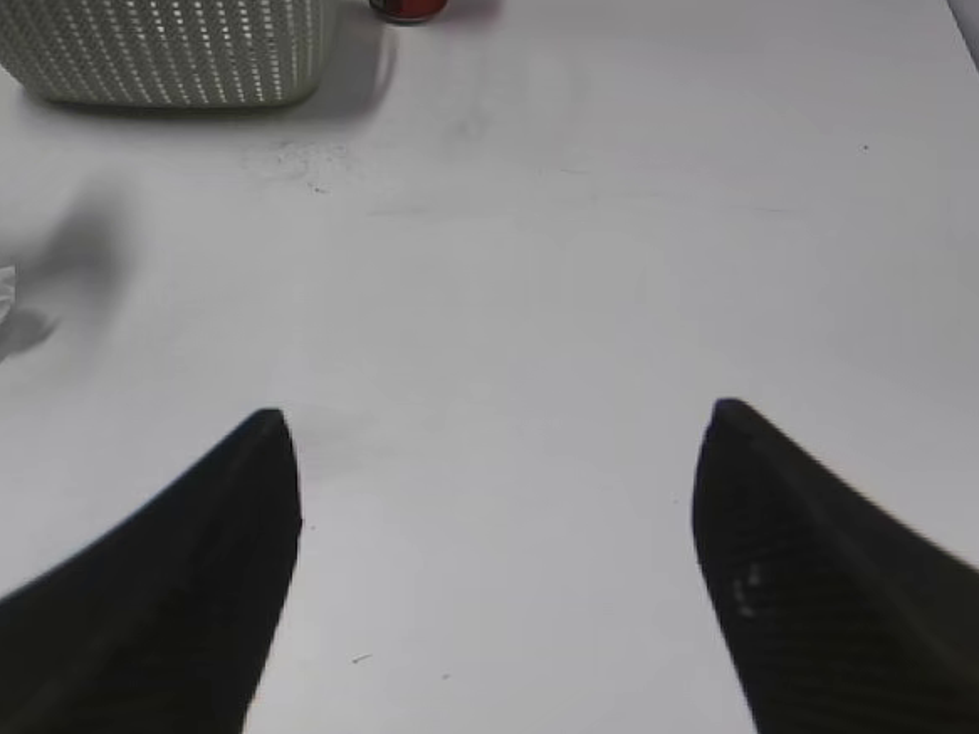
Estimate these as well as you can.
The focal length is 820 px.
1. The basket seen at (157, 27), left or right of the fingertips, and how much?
169 mm left
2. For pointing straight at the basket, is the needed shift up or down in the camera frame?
Up
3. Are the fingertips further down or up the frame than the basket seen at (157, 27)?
Down
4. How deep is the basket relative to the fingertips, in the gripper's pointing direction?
Approximately 347 mm
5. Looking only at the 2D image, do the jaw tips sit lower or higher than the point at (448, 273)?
Lower
